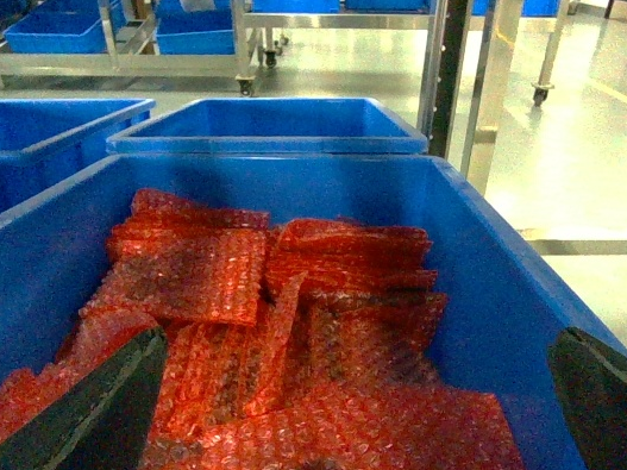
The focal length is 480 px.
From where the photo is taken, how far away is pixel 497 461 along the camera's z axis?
0.232 metres

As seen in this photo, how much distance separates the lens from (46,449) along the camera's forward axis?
65 millimetres

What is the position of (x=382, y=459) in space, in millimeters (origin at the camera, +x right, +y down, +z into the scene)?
(32, 105, 222)

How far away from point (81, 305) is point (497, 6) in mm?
655

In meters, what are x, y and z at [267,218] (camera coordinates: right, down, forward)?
(-0.047, -0.017, 0.485)

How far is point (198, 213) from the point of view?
0.473 metres

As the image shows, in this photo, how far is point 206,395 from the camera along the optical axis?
289 mm

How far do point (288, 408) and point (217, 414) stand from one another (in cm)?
4.3

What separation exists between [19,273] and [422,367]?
0.306 meters

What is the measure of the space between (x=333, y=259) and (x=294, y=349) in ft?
0.363

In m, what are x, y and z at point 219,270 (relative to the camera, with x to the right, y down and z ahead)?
(-0.078, 0.030, 0.397)

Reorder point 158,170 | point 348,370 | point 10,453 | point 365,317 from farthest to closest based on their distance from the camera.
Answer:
point 158,170, point 365,317, point 348,370, point 10,453

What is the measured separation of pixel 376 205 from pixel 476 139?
0.331 metres

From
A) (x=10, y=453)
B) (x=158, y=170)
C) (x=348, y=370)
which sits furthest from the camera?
(x=158, y=170)

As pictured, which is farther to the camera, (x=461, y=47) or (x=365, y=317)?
(x=461, y=47)

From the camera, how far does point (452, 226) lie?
0.395 metres

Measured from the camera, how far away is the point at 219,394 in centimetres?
29.4

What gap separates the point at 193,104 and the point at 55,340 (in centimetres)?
58.2

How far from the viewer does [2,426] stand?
224 mm

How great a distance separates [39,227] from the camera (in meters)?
0.350

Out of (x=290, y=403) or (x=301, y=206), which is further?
(x=301, y=206)

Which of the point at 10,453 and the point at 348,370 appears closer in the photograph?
the point at 10,453

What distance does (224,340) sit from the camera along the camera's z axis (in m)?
0.346
